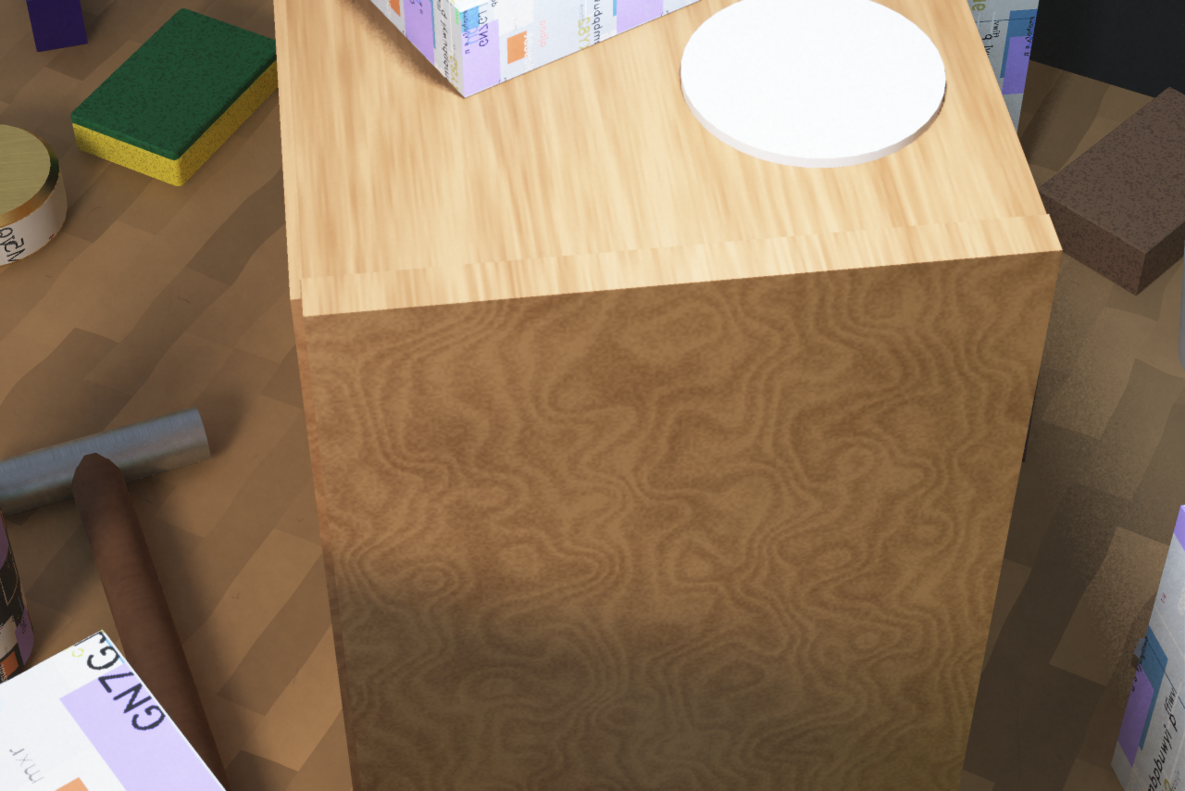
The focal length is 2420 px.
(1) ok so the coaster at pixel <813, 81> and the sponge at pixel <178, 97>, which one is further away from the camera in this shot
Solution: The sponge.
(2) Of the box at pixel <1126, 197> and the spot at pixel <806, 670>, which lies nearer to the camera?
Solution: The spot at pixel <806, 670>.
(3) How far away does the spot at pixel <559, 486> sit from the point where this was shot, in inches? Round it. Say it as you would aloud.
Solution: Thirty-one inches.
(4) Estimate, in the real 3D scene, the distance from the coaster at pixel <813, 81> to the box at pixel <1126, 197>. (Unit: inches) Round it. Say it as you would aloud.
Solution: Twenty-one inches.
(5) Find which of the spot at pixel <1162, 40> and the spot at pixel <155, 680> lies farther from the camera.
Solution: The spot at pixel <1162, 40>.
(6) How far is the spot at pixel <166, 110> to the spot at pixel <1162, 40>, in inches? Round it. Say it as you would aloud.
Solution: Twenty-three inches.
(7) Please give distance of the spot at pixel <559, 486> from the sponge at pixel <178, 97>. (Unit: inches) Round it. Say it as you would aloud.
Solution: Twenty-four inches.
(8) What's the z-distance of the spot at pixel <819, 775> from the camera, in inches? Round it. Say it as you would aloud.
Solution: Thirty-six inches.
